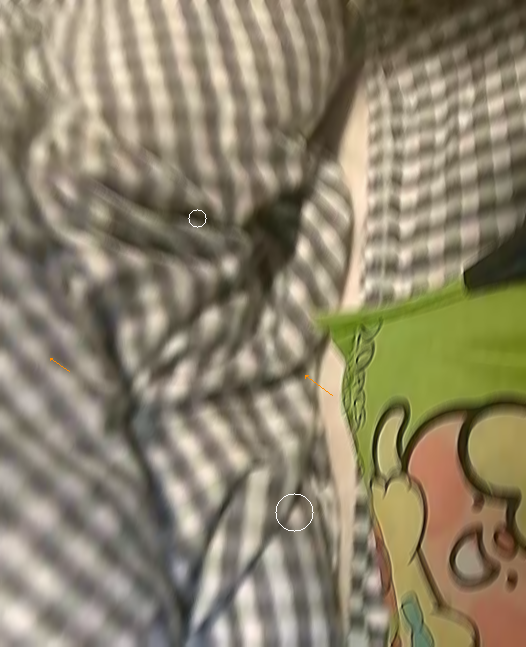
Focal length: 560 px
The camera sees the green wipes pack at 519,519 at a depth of 8.5 centimetres.
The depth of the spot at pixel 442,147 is 29.9 centimetres.
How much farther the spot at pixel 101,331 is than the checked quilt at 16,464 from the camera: 8.2 centimetres.
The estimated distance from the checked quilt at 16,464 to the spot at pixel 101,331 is 9.6 centimetres.
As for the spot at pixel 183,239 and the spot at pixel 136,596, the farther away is the spot at pixel 183,239.
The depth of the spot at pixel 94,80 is 28.4 centimetres.
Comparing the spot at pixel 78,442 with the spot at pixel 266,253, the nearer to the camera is the spot at pixel 78,442.
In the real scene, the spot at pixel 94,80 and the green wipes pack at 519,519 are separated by 29.7 centimetres, point to point.
